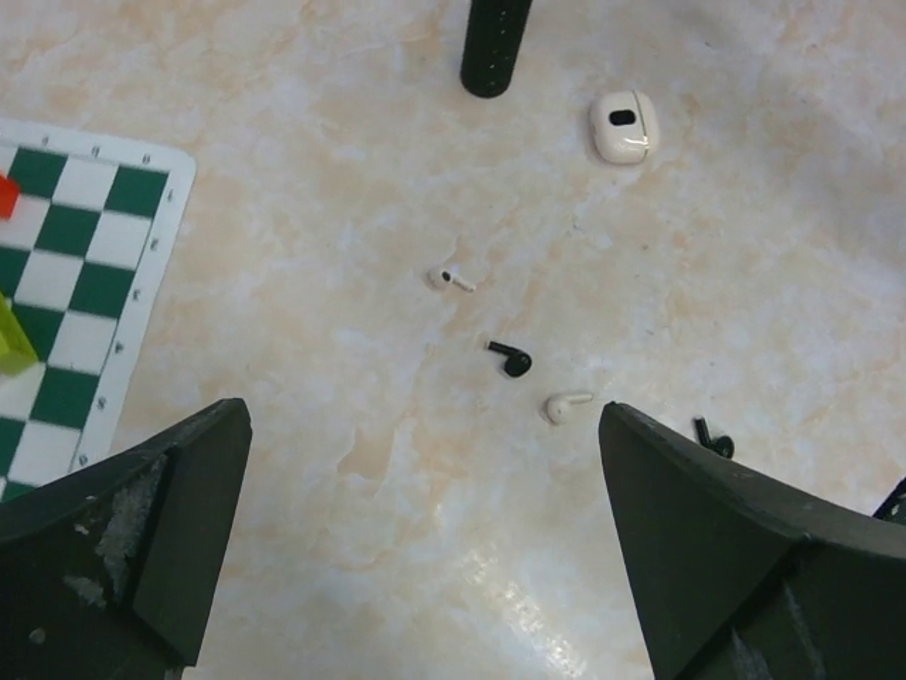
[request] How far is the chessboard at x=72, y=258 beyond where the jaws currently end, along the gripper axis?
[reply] 22.7 cm ahead.
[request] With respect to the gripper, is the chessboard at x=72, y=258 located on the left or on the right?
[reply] I'd say left.
